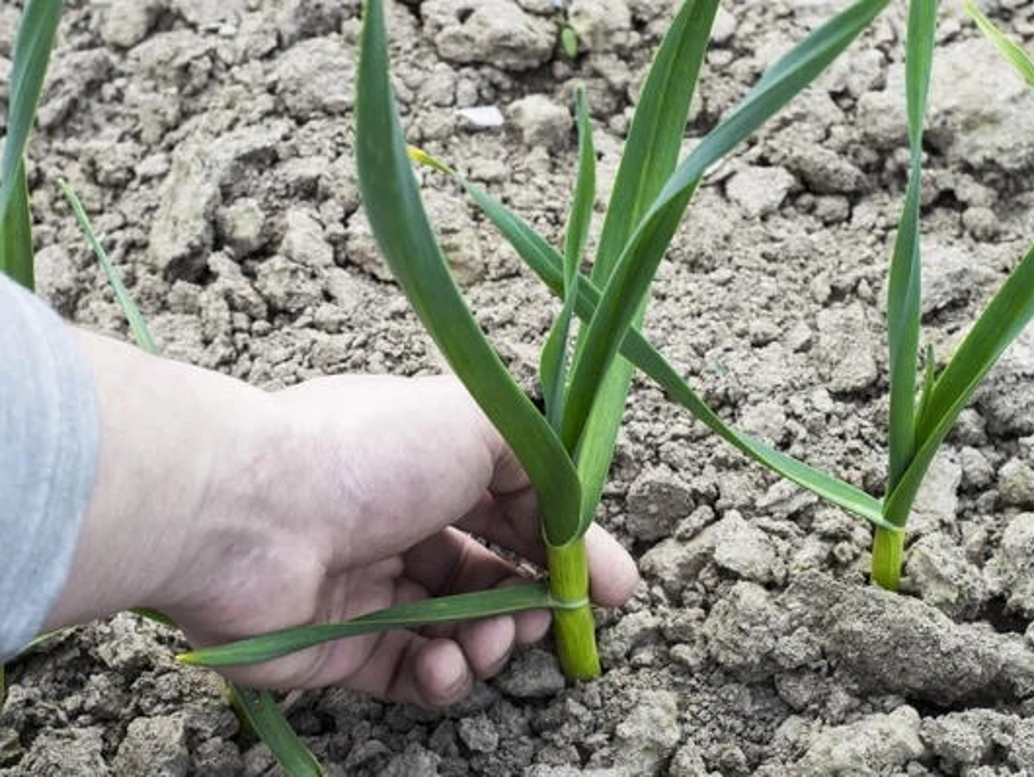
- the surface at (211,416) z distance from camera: 56.0 centimeters
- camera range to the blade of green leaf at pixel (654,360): 55.8 centimeters
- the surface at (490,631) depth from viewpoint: 61.3 centimeters
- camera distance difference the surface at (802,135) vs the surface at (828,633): 14.6 centimeters
